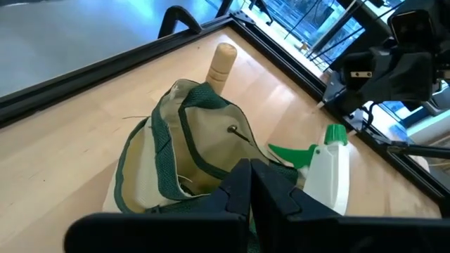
### How long does the wooden tool handle at pixel (223, 62) measure from end to end?
3.9 centimetres

### Can the hand, opened 3 centimetres, get around the wooden tool handle at pixel (223, 62)?
yep

